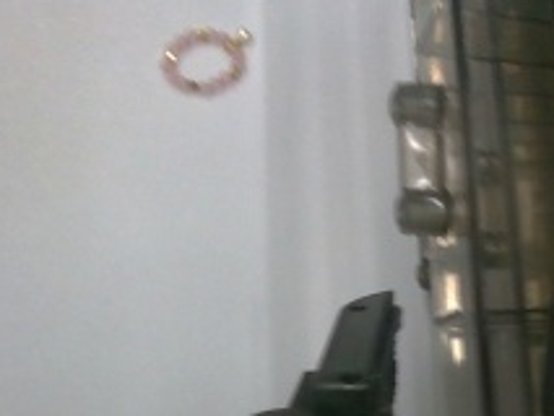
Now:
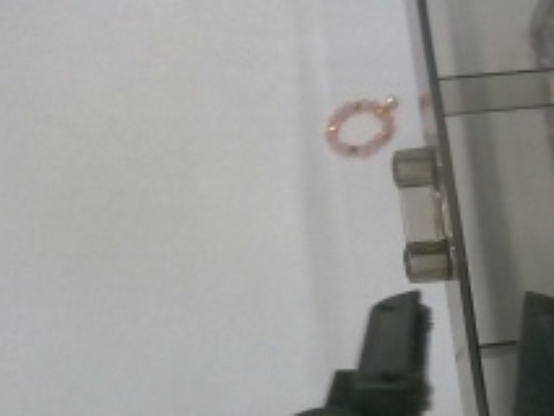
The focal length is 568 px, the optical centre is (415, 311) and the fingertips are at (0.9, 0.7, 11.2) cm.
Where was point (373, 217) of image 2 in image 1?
[212, 167]
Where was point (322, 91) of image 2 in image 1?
[161, 12]
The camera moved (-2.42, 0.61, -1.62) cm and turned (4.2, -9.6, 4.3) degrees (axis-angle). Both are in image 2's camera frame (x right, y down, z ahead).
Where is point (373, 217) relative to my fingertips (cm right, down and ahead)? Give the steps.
In image 1: (212, 167)
Lens distortion: small
Without the rotation = (212, 167) rotated by (-4.2, 9.6, -4.3) degrees = (308, 227)
Disparity in x = 308 − 373 = -65 px
Pixels from centre = 308 − 415 = -107 px
Depth = (focal length × move right − pixels from centre × move ahead) ÷ disparity = (568 × (-2.42) − (-107) × (-1.62)) ÷ (-65) = (-1374.56 − 173.34) ÷ (-65) = -1547.9 ÷ (-65) = 23.8 cm
Right of the camera = (x − centre x) × depth ÷ focal length = (373 − 415) × 23.8 ÷ 568 = -1.8 cm
Down from the camera = (y − centre y) × depth ÷ focal length = (217 − 311) × 23.8 ÷ 568 = -3.9 cm
Offset = (right, down, depth) − fingertips = (-1.8, -3.9, 23.8) − (0.9, 0.7, 11.2) = (-2.7, -4.6, 12.6) cm
Would closing now pinch that exact spot? no
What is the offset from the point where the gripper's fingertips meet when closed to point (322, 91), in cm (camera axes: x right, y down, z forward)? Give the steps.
In image 1: (161, 12)
Lens distortion: small
Without the rotation = (161, 12) rotated by (-4.2, 9.6, -4.3) degrees = (256, 93)
Disparity in x = 256 − 322 = -66 px
Pixels from centre = 256 − 415 = -159 px
Depth = (focal length × move right − pixels from centre × move ahead) ÷ disparity = (568 × (-2.42) − (-159) × (-1.62)) ÷ (-66) = (-1374.56 − 257.58) ÷ (-66) = -1632.14 ÷ (-66) = 24.7 cm
Right of the camera = (x − centre x) × depth ÷ focal length = (322 − 415) × 24.7 ÷ 568 = -4.0 cm
Down from the camera = (y − centre y) × depth ÷ focal length = (91 − 311) × 24.7 ÷ 568 = -9.6 cm
Offset = (right, down, depth) − fingertips = (-4.0, -9.6, 24.7) − (0.9, 0.7, 11.2) = (-4.9, -10.3, 13.5) cm
Would closing now pinch that exact spot? no
